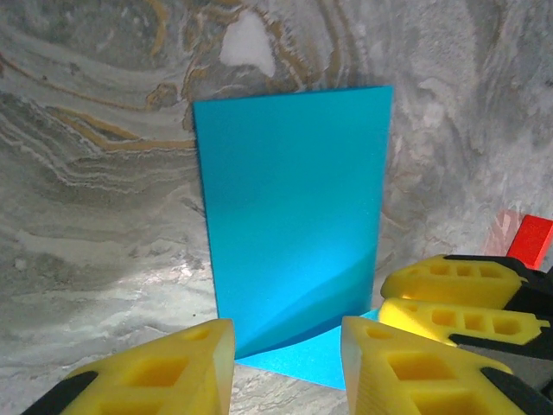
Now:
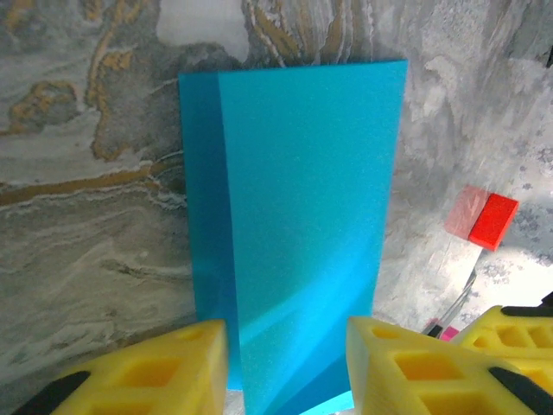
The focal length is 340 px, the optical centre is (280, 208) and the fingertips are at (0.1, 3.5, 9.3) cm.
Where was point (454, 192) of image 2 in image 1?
[475, 205]
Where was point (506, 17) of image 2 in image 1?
[498, 47]
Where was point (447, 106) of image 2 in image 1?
[448, 120]
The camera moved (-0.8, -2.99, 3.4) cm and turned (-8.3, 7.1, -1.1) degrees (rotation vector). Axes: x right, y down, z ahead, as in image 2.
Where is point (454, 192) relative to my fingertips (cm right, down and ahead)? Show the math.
Match in image 1: (475, 205)
Lens distortion: small
Corrected for the turn = (475, 205) rotated by (8.3, -7.1, 1.1) degrees = (425, 160)
Parallax in y = 160 − 192 = -32 px
Pixels from centre = 160 − 208 = -48 px
Depth = (focal length × move down − pixels from centre × move ahead) / parallax = (340 × (-2.99) − (-48) × 3.4) / (-32) = (-1016.6 − (-163.2)) / (-32) = -853.4 / (-32) = 26.7 cm
Right of the camera = (x − centre x) × depth / focal length = (454 − 280) × 26.7 / 340 = 13.7 cm
Down from the camera = (y − centre y) × depth / focal length = (192 − 208) × 26.7 / 340 = -1.3 cm
Offset = (right, down, depth) − fingertips = (13.7, -1.3, 26.7) − (0.1, 3.5, 9.3) = (13.6, -4.8, 17.4) cm
Between the fingers? no
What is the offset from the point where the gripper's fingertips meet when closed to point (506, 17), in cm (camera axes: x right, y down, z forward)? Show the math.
Match in image 1: (498, 47)
Lens distortion: small
Corrected for the turn = (498, 47) rotated by (8.3, -7.1, 1.1) degrees = (460, 0)
Parallax in x = 460 − 506 = -46 px
Pixels from centre = 460 − 280 = 180 px
Depth = (focal length × move right − pixels from centre × move ahead) / parallax = (340 × (-0.8) − 180 × 3.4) / (-46) = (-272 − 612) / (-46) = -884 / (-46) = 19.2 cm
Right of the camera ≈ 12.9 cm
Down from the camera ≈ -10.9 cm
Offset = (right, down, depth) − fingertips = (12.9, -10.9, 19.2) − (0.1, 3.5, 9.3) = (12.8, -14.4, 9.9) cm
Between the fingers? no
